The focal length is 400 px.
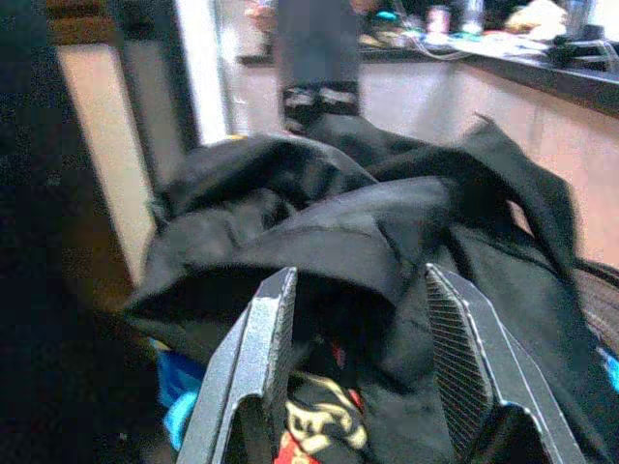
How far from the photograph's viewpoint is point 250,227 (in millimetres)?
293

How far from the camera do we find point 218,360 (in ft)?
0.25

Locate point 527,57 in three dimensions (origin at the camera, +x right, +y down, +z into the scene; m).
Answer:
(0.578, -0.465, 1.051)

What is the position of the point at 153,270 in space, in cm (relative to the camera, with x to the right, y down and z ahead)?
(-11.9, 3.0, 29.3)

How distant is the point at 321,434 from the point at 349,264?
0.318 feet

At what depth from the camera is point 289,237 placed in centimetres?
22.0

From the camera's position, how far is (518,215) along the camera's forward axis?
0.917 ft

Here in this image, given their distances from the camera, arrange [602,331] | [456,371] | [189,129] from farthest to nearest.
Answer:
1. [189,129]
2. [602,331]
3. [456,371]

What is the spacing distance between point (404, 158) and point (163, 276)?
0.20m

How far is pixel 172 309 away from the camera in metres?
0.26

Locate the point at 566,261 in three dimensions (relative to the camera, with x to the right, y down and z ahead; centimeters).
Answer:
(17.1, 2.1, 26.3)

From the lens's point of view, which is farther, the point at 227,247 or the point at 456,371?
the point at 227,247

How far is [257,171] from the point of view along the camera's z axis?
310 millimetres

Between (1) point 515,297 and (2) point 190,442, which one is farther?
(1) point 515,297

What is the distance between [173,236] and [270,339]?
0.838ft

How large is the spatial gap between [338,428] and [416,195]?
14.3 centimetres

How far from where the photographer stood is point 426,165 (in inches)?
11.12

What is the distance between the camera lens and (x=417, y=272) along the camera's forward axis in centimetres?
24.6

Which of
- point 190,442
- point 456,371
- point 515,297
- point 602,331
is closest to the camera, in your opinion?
point 190,442

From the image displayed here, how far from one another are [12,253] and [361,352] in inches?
11.48

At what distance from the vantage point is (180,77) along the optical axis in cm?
94.7

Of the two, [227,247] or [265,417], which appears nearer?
[265,417]

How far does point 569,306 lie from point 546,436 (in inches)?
9.00
